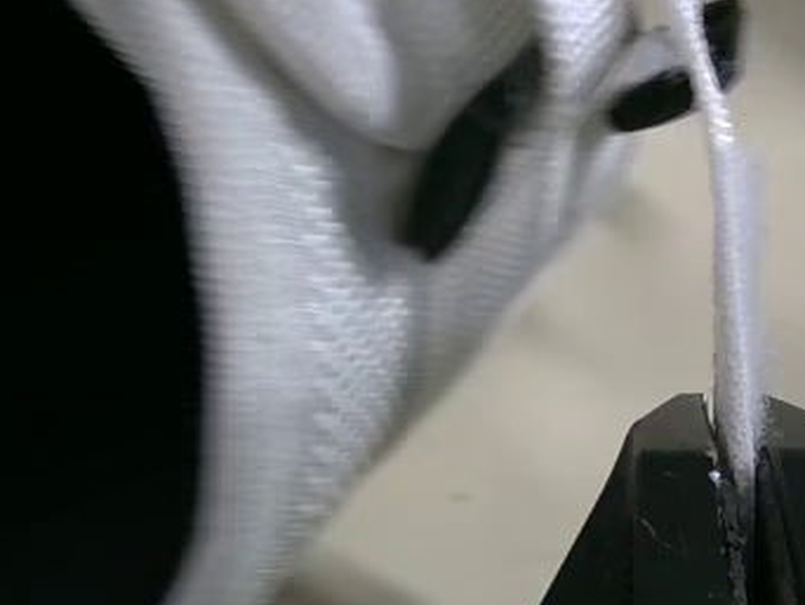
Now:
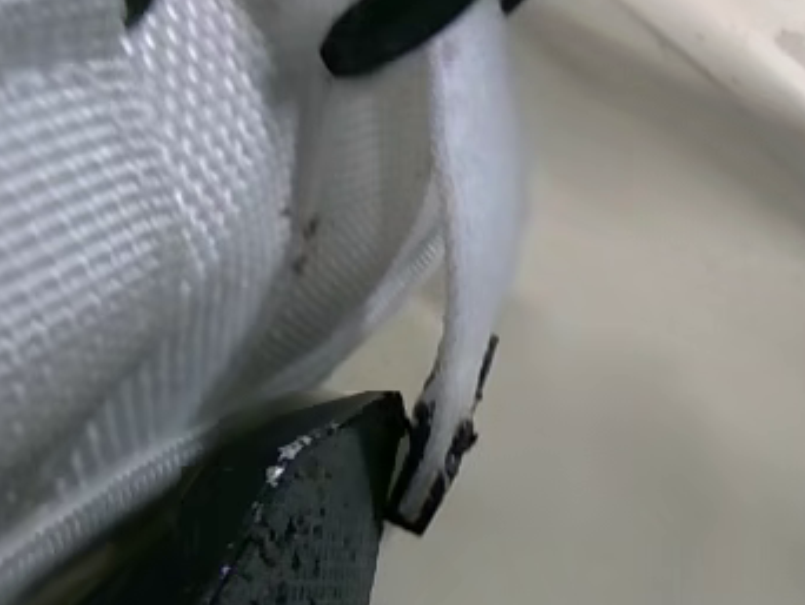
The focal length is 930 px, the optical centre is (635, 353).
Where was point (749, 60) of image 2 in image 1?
out of view
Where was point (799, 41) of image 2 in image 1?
out of view
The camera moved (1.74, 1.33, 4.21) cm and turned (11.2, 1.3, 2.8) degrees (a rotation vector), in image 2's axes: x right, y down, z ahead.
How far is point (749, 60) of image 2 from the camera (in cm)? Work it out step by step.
In image 1: out of view, so can't triangulate
Estimated depth ≈ 30.5 cm
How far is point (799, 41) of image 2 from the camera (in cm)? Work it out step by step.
In image 1: out of view, so can't triangulate
Estimated depth ≈ 36.0 cm
